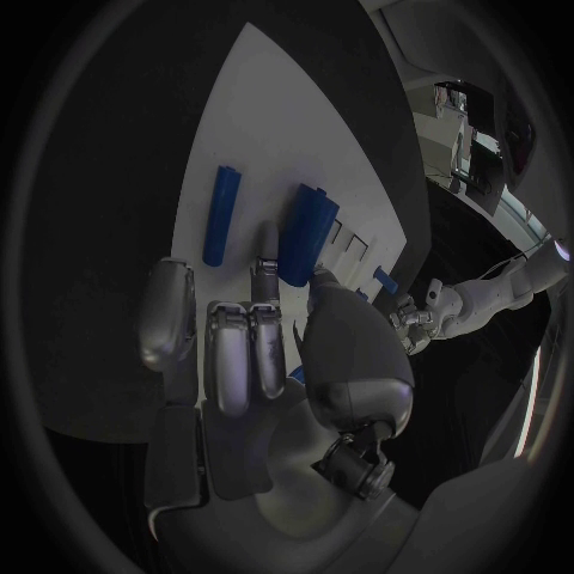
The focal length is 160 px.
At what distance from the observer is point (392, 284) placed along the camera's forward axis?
0.739 ft

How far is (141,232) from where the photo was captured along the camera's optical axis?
0.262ft

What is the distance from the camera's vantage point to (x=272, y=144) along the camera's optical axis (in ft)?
0.310

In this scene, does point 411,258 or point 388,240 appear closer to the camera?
point 388,240

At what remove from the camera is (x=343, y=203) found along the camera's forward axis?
152 mm

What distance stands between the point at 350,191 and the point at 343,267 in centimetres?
6.8

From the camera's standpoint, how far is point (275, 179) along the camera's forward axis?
0.356 feet

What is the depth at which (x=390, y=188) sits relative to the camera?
18.3 cm

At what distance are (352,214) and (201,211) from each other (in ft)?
0.500

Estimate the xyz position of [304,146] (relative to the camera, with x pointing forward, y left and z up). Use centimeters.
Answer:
(10.6, -1.6, 8.6)

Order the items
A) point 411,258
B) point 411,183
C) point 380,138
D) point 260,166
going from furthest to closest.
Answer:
point 411,258 → point 411,183 → point 380,138 → point 260,166

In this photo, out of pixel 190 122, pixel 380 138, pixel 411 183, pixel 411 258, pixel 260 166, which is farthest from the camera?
pixel 411 258

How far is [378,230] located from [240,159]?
20.6 cm

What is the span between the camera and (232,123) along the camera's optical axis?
3.01 inches

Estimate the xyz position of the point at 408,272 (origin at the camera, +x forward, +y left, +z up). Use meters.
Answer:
(0.428, -0.405, 0.038)

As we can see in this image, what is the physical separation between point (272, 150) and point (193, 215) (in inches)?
2.53

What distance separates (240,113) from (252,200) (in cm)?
4.9

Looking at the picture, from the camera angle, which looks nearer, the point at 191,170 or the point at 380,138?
the point at 191,170

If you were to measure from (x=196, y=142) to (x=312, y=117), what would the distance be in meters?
0.086

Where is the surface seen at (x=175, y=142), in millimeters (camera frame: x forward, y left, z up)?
(67, 63, 68)

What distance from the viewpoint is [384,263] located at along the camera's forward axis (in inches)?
10.61

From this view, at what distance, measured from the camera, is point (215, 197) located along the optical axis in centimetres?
8.4

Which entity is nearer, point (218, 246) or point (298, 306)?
point (218, 246)
